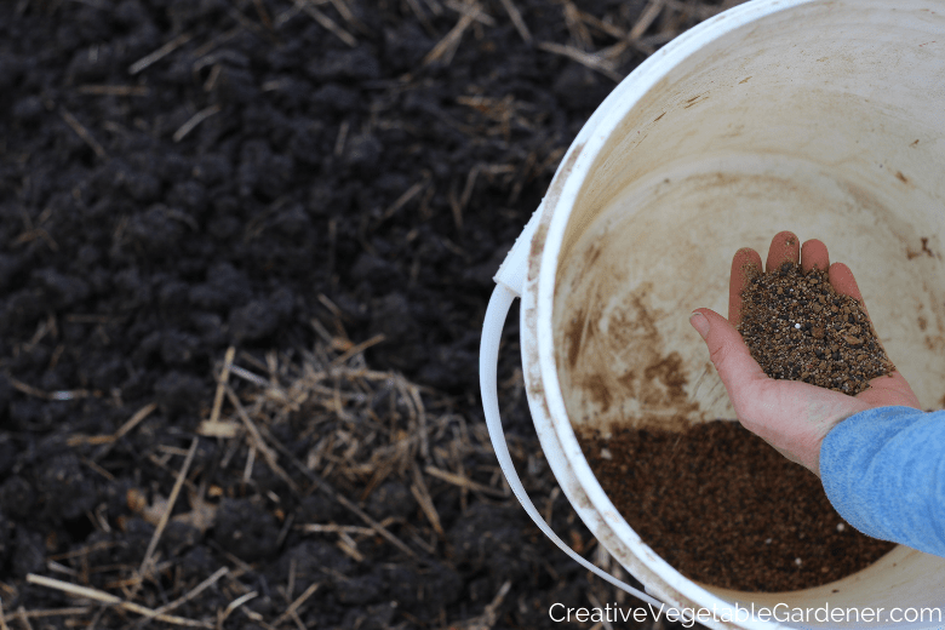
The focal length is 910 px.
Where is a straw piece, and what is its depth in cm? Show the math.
Location: (112, 600)
Opposite edges: (27, 576), (211, 626)
Size in the image = √((211 - 27)² + (626 - 576)²) = 191 px
Real size ≈ 12.0 cm
Depth = focal length · real size / size in the image = 910 · 12.0 / 191 = 57.2 cm
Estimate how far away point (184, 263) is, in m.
0.620
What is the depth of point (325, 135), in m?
0.641
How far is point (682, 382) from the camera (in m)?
0.573
